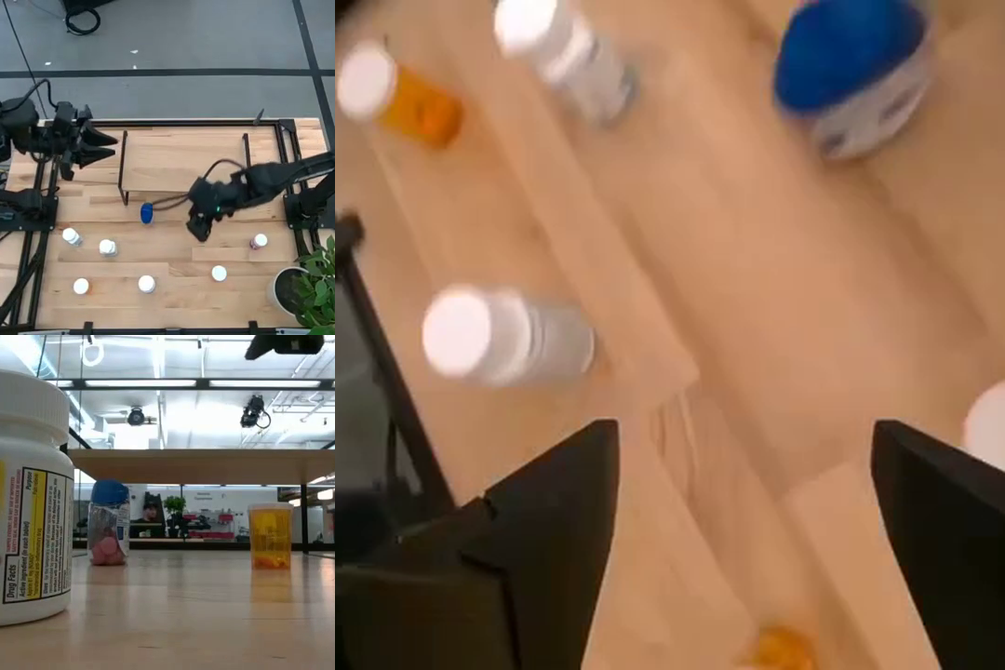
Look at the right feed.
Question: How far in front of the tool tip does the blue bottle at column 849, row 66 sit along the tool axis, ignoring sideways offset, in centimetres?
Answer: 17.1 centimetres

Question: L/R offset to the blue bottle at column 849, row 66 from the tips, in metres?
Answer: Right 0.052 metres

